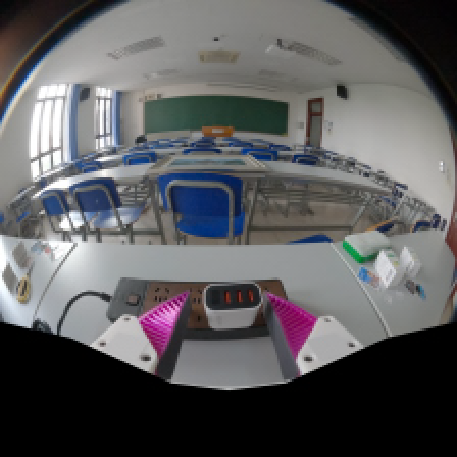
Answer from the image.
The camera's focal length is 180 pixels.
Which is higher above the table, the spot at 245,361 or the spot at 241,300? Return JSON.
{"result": "spot at 241,300"}
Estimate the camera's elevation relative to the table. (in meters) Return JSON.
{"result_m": 0.211}
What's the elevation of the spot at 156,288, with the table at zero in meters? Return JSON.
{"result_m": 0.034}
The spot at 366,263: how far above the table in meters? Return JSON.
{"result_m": 0.000}
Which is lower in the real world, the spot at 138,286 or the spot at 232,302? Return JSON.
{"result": "spot at 138,286"}
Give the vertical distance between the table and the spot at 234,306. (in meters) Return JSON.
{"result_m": 0.085}
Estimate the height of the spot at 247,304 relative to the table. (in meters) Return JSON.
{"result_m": 0.085}
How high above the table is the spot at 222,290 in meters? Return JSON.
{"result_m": 0.090}
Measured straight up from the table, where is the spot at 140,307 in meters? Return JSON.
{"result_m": 0.034}
